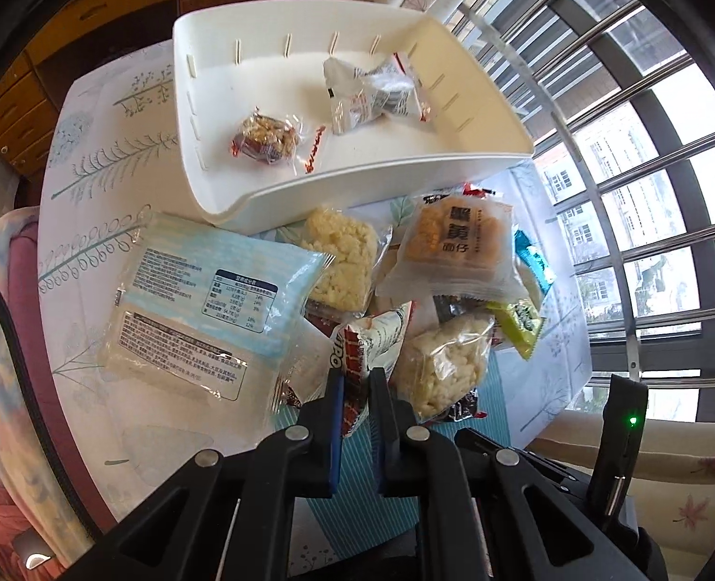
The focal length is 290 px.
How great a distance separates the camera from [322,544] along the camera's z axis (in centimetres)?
20.3

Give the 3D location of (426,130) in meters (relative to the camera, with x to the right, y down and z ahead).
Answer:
(0.088, -0.204, 0.321)

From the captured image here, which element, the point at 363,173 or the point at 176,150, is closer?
the point at 363,173

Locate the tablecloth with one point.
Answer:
[98, 172]

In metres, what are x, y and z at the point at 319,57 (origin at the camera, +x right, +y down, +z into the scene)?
(-0.047, -0.311, 0.293)

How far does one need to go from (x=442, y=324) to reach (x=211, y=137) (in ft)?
0.919

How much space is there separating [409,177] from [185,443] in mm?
299

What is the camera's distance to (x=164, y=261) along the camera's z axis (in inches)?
7.05

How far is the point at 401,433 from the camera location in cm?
7.6

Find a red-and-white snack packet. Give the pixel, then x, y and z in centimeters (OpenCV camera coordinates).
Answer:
[369,342], at (0.5, 2.1, 11.8)

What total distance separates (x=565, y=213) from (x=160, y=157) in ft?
2.022

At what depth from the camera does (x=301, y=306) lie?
0.194 metres

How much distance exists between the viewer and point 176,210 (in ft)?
0.709

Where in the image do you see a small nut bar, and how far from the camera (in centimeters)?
(265, 138), 22.3 centimeters

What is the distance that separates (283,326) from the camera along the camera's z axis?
0.593 feet

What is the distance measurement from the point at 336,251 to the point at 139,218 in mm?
189

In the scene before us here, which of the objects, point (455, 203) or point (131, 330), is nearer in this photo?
point (131, 330)

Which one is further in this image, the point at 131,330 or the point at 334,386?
the point at 131,330

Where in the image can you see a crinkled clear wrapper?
(376, 95)

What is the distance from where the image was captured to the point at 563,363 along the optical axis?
1.143 ft

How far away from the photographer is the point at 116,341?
16.2 cm
